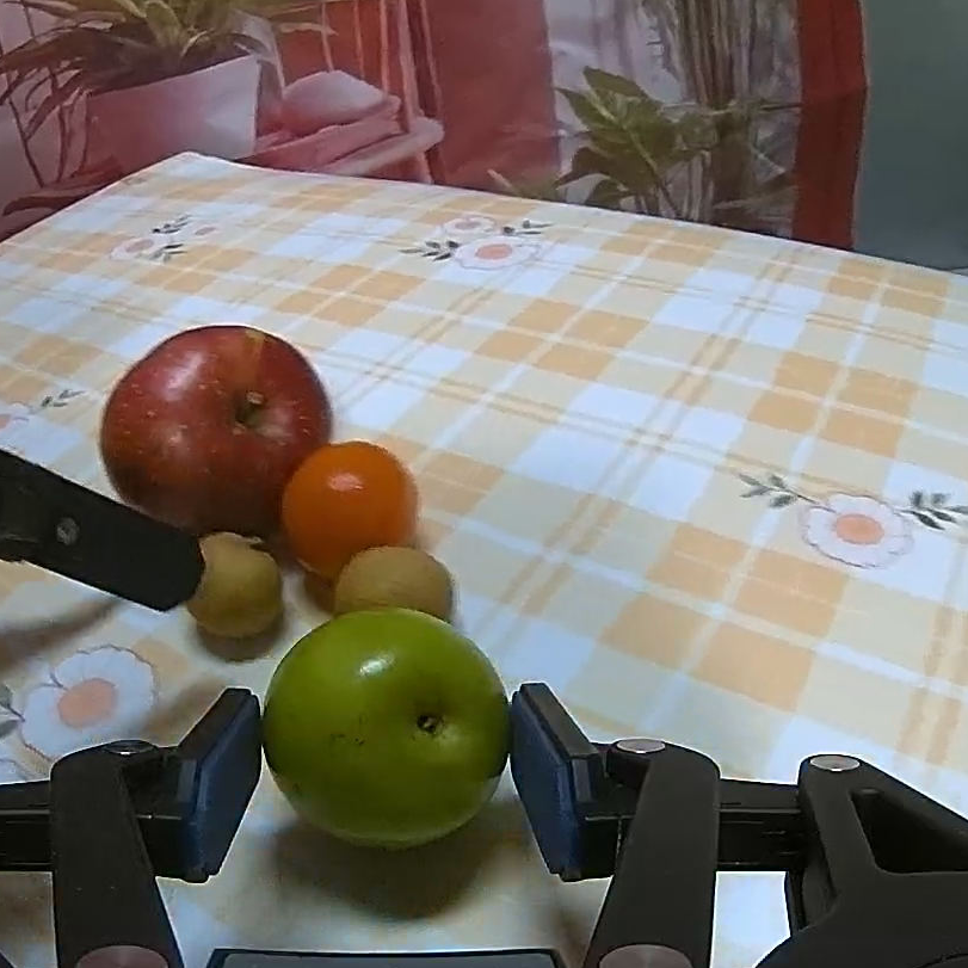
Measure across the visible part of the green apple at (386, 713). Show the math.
Physical span ≈ 3.8 cm
Opposite edges: (386, 609), (386, 846)
Span in pixels = 846 - 609 = 237 px
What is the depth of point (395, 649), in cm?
13.5
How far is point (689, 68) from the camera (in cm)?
74.8
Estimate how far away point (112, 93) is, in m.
0.633
